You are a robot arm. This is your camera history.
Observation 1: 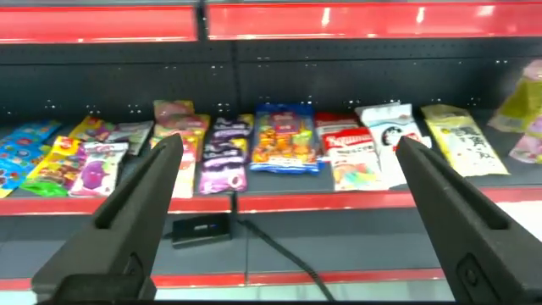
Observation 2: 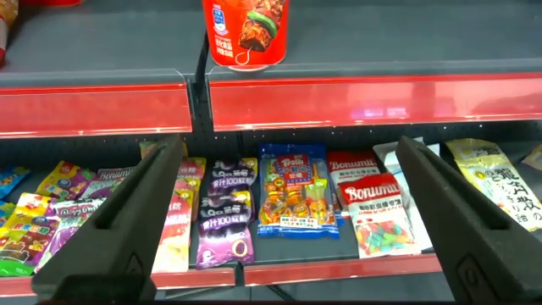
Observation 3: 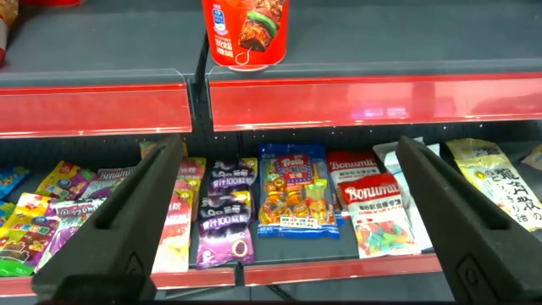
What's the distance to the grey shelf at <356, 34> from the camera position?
~264 mm
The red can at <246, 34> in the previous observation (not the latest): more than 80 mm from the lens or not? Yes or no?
yes
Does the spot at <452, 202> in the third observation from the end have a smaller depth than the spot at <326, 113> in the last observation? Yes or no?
yes
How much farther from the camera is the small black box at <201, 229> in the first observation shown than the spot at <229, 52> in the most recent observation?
738 mm
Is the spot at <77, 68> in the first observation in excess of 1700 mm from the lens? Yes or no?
no
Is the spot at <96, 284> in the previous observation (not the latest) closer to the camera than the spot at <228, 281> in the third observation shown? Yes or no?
yes
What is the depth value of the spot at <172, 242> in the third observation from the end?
~924 mm
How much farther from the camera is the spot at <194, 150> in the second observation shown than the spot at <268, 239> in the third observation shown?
136 mm
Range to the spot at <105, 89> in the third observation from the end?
~757 mm
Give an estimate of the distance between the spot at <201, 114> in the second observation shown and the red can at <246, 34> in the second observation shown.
~74 mm
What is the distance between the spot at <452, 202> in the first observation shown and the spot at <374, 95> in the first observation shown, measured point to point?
~766 mm
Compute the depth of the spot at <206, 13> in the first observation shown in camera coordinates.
~329 mm
